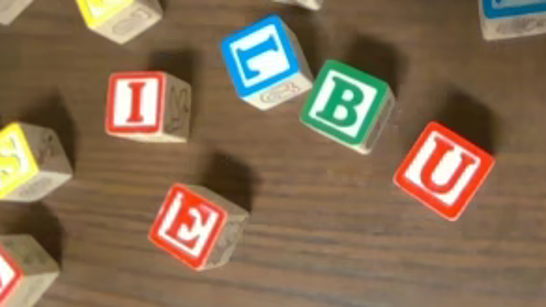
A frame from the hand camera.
What's the camera depth reading for the spot at pixel (204, 23)? Tell me briefly. Depth: 31.6 centimetres.
What's the camera depth reading for the spot at pixel (416, 83)? Tell me briefly. Depth: 28.0 centimetres.
What's the camera depth reading for the spot at pixel (88, 302)? Tell me briefly. Depth: 31.9 centimetres.
What's the camera depth reading for the spot at pixel (208, 53)? Tell me briefly. Depth: 31.4 centimetres.
What's the camera depth reading for the spot at pixel (131, 43)? Tell me briefly. Depth: 32.8 centimetres.
What's the camera depth reading for the spot at pixel (199, 109)? Tell me briefly. Depth: 31.2 centimetres.
How far into the scene is the spot at pixel (53, 133), counting from the camera? Tell me briefly. Roughly 33.2 centimetres from the viewpoint.
Measure how far the spot at pixel (131, 43) and the spot at pixel (204, 23) are from each other. Tell me briefly. Around 4.3 centimetres.
